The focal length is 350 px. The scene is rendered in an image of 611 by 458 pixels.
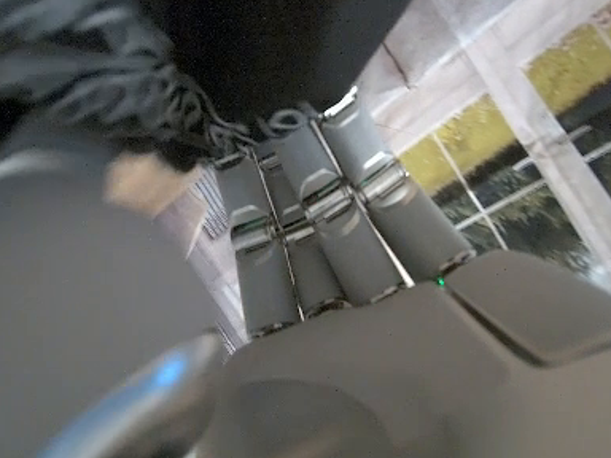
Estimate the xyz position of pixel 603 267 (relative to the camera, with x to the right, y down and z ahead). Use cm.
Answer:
(33.9, 4.1, 42.9)

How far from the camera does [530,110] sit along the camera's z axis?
45.2 cm

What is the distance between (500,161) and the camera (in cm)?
47.4

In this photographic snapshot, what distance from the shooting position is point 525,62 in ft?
1.459

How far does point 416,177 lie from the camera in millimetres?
520

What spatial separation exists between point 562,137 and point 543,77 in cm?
7.0

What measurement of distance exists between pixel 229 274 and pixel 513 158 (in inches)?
19.85

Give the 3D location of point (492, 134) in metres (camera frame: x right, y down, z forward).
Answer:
(0.240, -0.113, 0.473)

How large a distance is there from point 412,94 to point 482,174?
136 millimetres

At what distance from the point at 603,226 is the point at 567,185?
2.19 inches

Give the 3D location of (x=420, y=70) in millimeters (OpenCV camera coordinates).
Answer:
(154, -197, 487)

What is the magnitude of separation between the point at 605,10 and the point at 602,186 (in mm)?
175

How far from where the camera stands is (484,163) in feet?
1.582

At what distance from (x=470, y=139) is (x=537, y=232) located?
13.6 cm

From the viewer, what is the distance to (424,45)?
0.479 metres

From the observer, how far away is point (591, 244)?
0.433m

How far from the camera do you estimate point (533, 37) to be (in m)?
0.436

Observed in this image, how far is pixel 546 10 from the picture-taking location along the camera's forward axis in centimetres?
42.5
